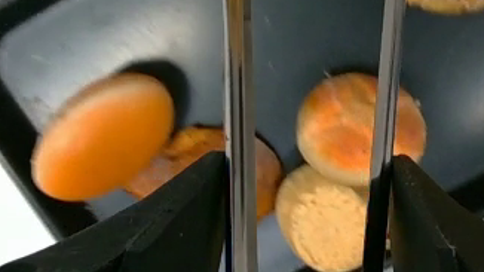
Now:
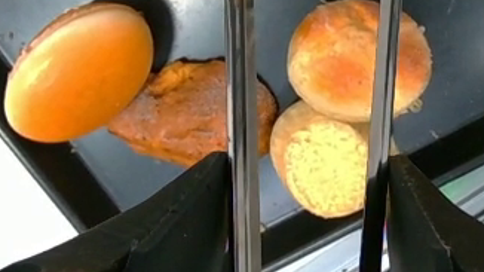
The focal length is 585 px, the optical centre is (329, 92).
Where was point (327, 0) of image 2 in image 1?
[332, 75]
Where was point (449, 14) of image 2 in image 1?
[440, 89]
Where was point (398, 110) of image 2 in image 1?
hidden
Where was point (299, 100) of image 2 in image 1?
[305, 164]
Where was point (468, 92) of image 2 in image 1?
[456, 159]
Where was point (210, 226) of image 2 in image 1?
on the gripper
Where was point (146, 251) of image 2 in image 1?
on the gripper
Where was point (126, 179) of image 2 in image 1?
hidden
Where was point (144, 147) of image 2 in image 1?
hidden
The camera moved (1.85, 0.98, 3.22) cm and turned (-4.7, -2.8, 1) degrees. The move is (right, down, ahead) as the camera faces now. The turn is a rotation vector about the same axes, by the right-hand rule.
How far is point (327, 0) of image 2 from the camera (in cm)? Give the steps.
In image 1: (332, 75)
Lens distortion: small
Corrected for the turn = (332, 75) rotated by (4.7, 2.8, -1) degrees = (360, 26)
Shift in x = 360 - 327 = 33 px
Pixels from centre = 360 - 329 = 31 px
Depth = (focal length * move right - pixels from centre * move ahead) / shift = (585 * 1.85 - 31 * 3.22) / 33 = (1082.25 - 99.82) / 33 = 982.43 / 33 = 29.8 cm
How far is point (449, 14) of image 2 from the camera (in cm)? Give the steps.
In image 1: (440, 89)
Lens distortion: small
Corrected for the turn = (440, 89) rotated by (4.7, 2.8, -1) degrees = (470, 38)
Shift in y = 38 - 14 = 24 px
Pixels from centre = 38 - 92 = -54 px
Depth = (focal length * move down - pixels from centre * move ahead) / shift = (585 * 0.98 - (-54) * 3.22) / 24 = (573.3 - (-173.88)) / 24 = 747.18 / 24 = 31.1 cm
